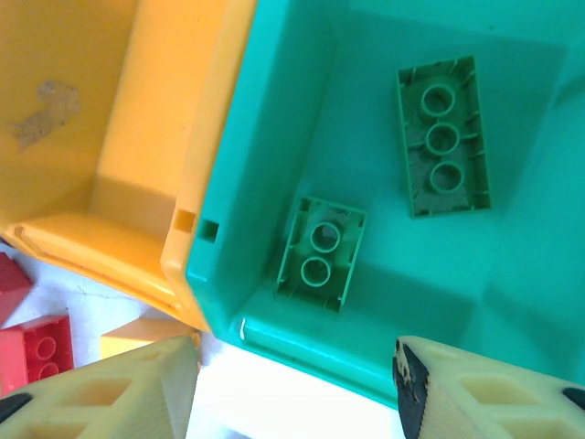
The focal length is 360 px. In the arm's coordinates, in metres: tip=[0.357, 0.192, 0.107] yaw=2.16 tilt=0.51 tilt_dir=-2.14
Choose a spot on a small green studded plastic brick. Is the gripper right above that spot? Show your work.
Small green studded plastic brick: at (325, 233)
Going straight down, the gripper lands at: (330, 297)
Gap right in the picture ≈ -0.001 m
Gap up in the picture ≈ 0.029 m
Picture right, in the arm's axes = (cos(yaw), sin(yaw)) = (cos(2.16), sin(2.16)) = (-0.556, 0.831)
Picture up, in the arm's axes = (-sin(yaw), cos(yaw)) = (-0.831, -0.556)
Move = gap right × picture right + gap up × picture up = -0.001 × (-0.556, 0.831) + 0.029 × (-0.831, -0.556) = (-0.024, -0.017) m
Target = tip + move = (0.357, 0.192) + (-0.024, -0.017) = (0.333, 0.175) m
Distance to move = √((-0.024)² + (-0.017)²) = 0.029 m
Lined up (within 0.02 m)? 0.029 ≥ 0.02, so no
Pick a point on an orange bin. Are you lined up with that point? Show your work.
Orange bin: at (116, 87)
Going straight down, the gripper lands at: (330, 297)
Gap right in the picture ≈ -0.123 m
Gap up in the picture ≈ 0.115 m
Picture right, in the arm's axes = (cos(yaw), sin(yaw)) = (cos(2.16), sin(2.16)) = (-0.556, 0.831)
Picture up, in the arm's axes = (-sin(yaw), cos(yaw)) = (-0.831, -0.556)
Move = gap right × picture right + gap up × picture up = -0.123 × (-0.556, 0.831) + 0.115 × (-0.831, -0.556) = (-0.027, -0.166) m
Target = tip + move = (0.357, 0.192) + (-0.027, -0.166) = (0.330, 0.026) m
Distance to move = √((-0.027)² + (-0.166)²) = 0.168 m
Lined up (within 0.02 m)? 0.168 ≥ 0.02, so no
